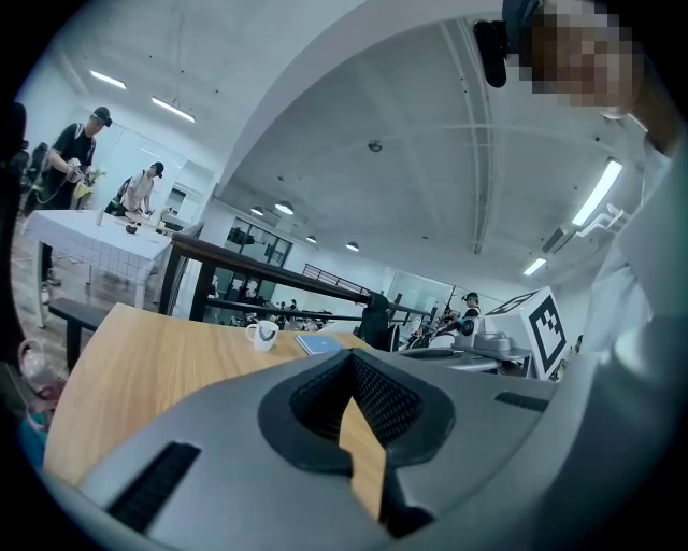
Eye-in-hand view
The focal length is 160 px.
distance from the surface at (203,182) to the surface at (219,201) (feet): 6
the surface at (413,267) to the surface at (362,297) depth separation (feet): 12
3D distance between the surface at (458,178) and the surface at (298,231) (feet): 18
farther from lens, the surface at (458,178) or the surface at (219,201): surface at (219,201)
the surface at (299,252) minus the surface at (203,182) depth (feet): 10
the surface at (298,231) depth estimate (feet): 20
